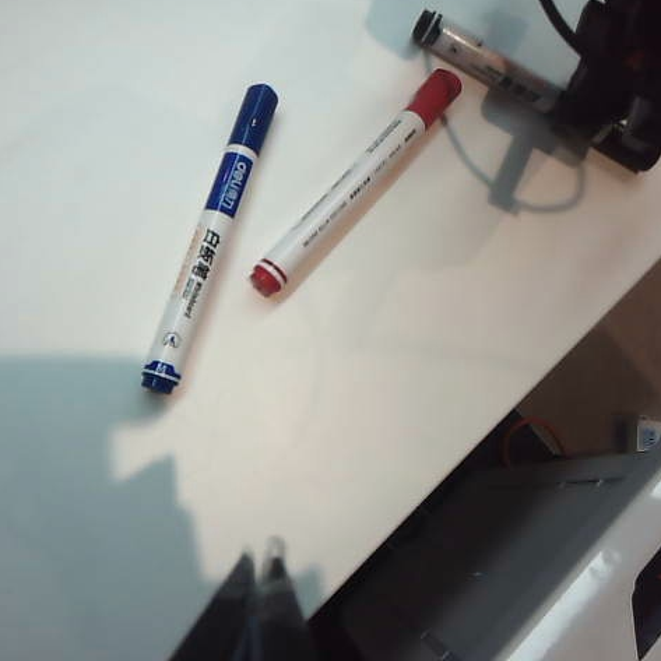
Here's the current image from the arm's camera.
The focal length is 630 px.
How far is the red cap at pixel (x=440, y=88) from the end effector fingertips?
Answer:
Distance is 27.2 cm.
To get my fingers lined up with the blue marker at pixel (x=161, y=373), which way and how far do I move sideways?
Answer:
5.6 cm left, roughly.
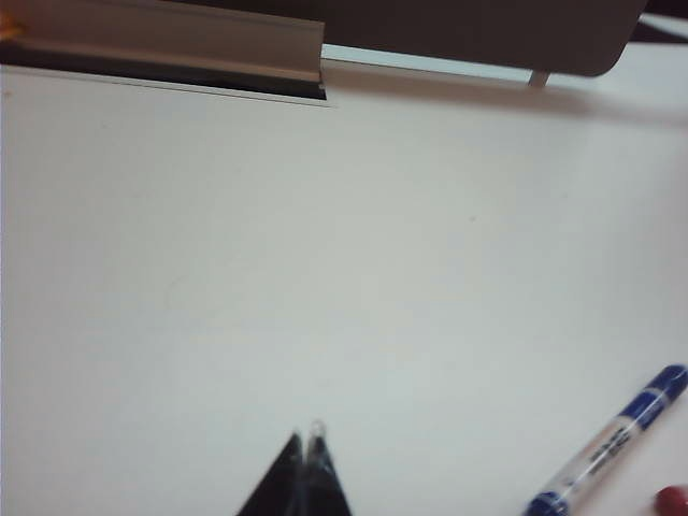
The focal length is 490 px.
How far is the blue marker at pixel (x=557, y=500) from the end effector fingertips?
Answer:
Distance is 15.7 cm.
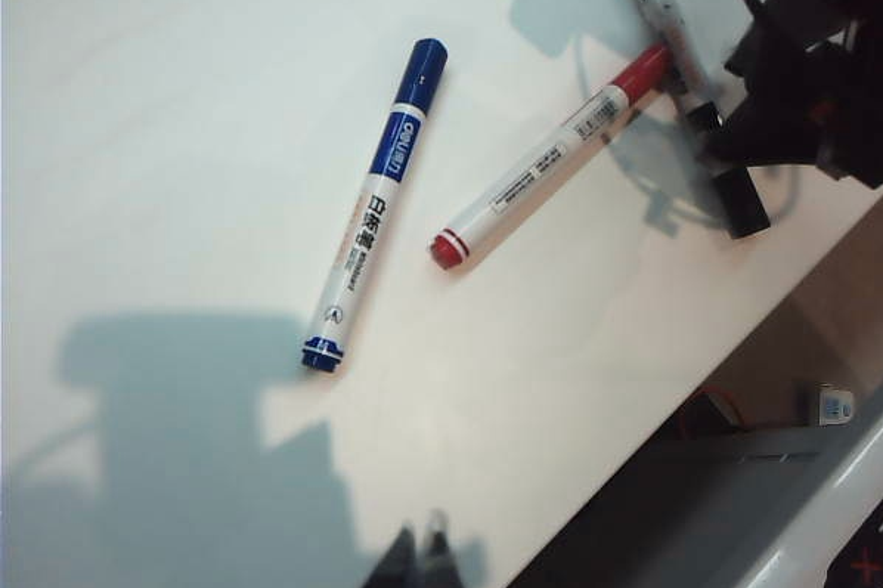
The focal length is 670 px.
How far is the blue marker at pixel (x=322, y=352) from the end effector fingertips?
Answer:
Distance is 16.5 cm.
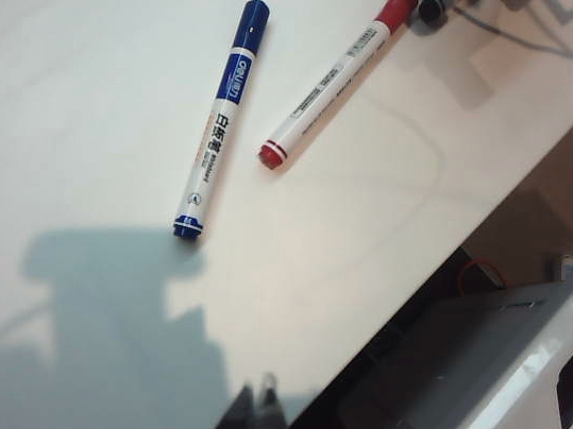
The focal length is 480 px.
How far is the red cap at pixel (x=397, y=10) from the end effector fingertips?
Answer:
Distance is 27.1 cm.
